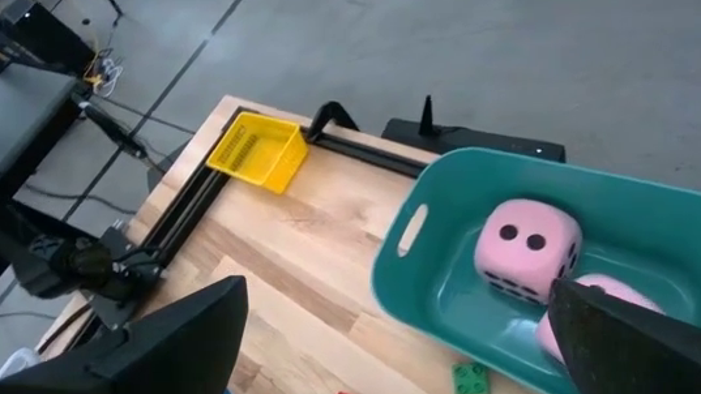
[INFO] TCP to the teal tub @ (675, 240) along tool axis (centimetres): 24.3
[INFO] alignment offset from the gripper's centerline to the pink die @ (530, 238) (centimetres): right by 14.8 and down by 9.7
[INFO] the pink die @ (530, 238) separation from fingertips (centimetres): 32.3
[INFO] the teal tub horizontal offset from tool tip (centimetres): right by 26.5
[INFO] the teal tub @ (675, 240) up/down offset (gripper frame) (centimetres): down by 8.9
